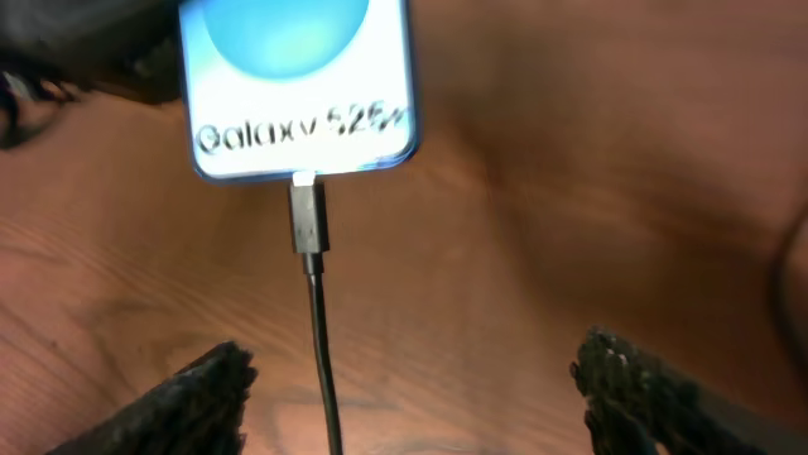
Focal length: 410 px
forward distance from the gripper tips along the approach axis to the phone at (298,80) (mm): 54
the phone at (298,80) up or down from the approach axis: up
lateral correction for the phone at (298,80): left
